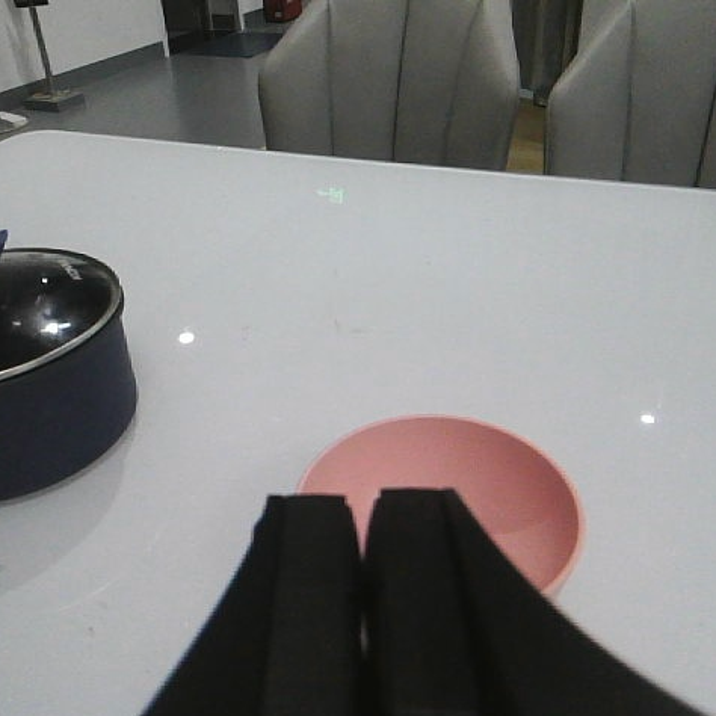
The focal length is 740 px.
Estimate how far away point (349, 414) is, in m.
0.505
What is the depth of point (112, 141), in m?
1.060
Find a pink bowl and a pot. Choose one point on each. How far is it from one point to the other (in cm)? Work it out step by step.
Pink bowl: at (518, 494), depth ~ 38.6 cm
Pot: at (2, 388), depth ~ 39.9 cm
Gap in the image plane ~ 27.8 cm
Depth gap = 39.9 - 38.6 = 1.3 cm
Total distance = sqrt(gap in the image plane**2 + depth gap**2) = sqrt(27.8**2 + 1.3**2) = 27.8 cm
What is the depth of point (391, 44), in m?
1.358
